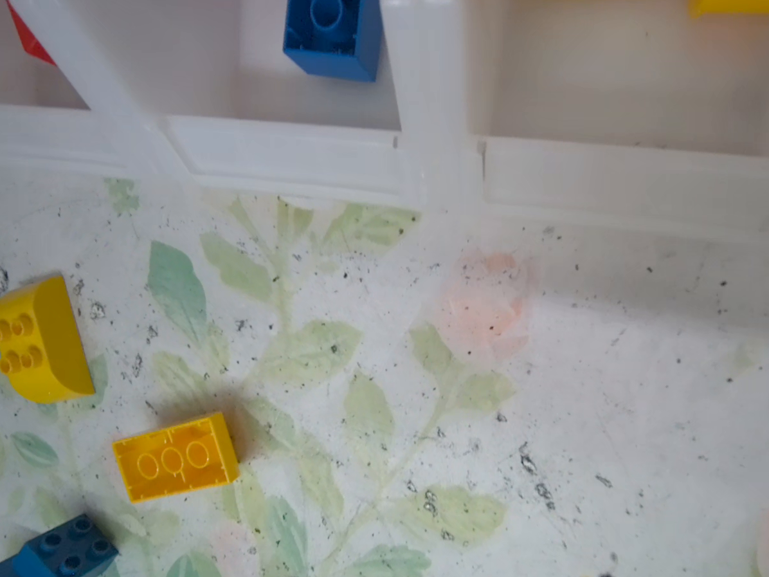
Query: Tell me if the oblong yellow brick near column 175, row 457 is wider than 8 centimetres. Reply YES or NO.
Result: NO
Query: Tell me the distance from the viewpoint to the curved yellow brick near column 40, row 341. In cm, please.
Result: The depth is 22.7 centimetres.
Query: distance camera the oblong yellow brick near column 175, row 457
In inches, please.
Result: Approximately 8.5 inches.
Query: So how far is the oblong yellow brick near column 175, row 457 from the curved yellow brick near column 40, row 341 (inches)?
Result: Approximately 3.7 inches.
